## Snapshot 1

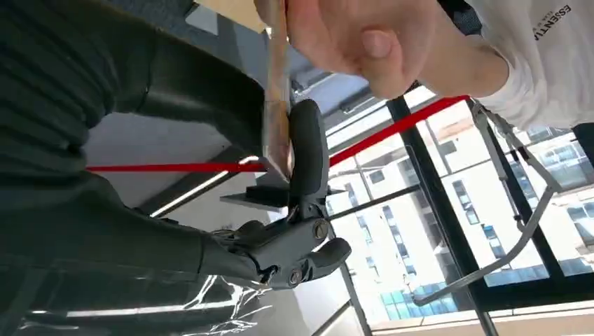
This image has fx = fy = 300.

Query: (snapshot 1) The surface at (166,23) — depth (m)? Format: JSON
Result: {"result_m": 1.43}
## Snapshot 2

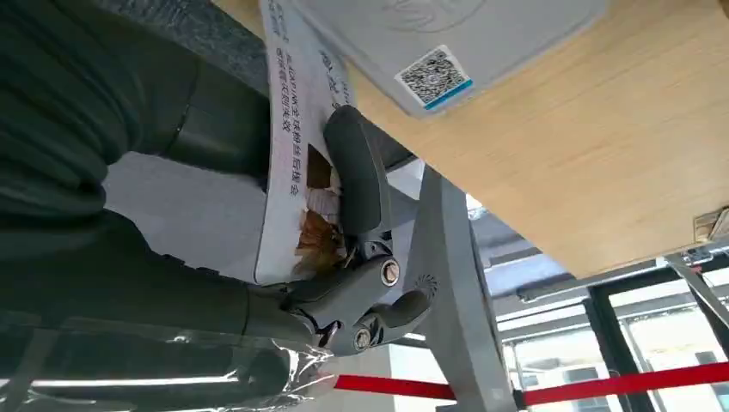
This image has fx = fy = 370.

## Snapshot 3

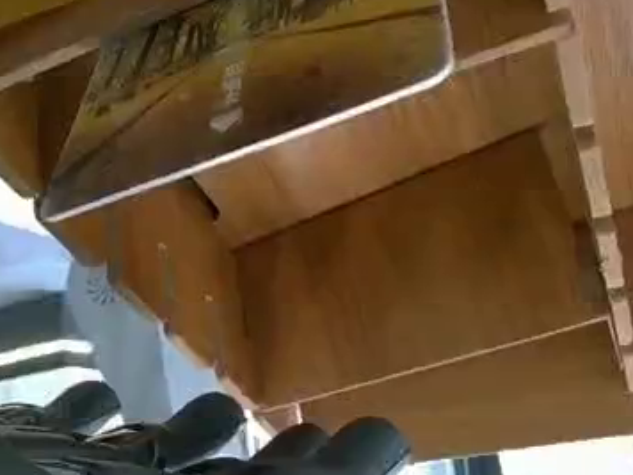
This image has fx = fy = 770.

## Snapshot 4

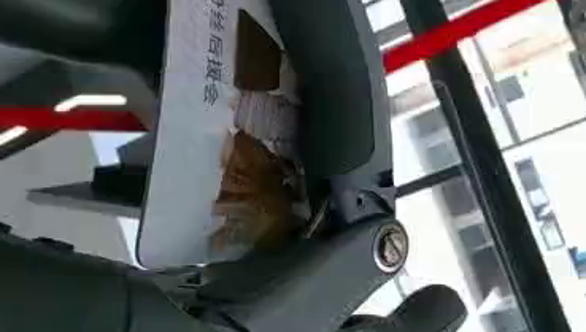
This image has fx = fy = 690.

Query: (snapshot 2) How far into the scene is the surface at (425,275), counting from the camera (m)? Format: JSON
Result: {"result_m": 1.26}
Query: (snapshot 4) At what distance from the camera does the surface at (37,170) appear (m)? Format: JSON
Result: {"result_m": 2.78}
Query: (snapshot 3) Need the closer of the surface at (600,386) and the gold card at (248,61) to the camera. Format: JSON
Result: {"result": "gold card at (248,61)"}
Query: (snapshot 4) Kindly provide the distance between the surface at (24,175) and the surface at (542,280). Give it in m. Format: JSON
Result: {"result_m": 2.41}
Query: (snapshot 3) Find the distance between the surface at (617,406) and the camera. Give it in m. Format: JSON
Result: {"result_m": 0.19}
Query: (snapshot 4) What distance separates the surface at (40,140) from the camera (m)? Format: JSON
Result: {"result_m": 2.75}
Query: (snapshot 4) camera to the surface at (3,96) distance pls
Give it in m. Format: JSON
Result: {"result_m": 2.63}
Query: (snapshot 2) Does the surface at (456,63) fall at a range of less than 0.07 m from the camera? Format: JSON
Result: {"result": false}
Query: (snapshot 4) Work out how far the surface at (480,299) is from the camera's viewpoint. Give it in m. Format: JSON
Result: {"result_m": 3.49}
